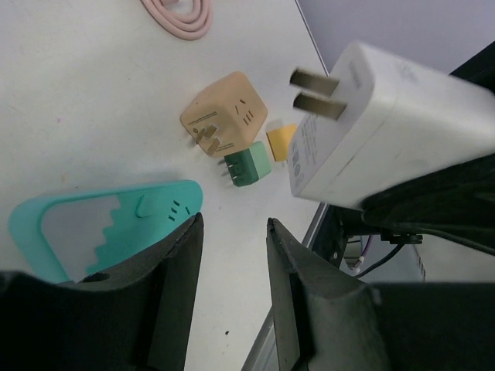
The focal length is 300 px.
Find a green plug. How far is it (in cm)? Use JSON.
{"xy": [250, 165], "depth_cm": 32.4}
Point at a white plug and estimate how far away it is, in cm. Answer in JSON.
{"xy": [397, 121], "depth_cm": 8.6}
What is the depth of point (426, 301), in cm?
3.2
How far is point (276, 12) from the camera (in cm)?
47.2
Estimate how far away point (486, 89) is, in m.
0.112
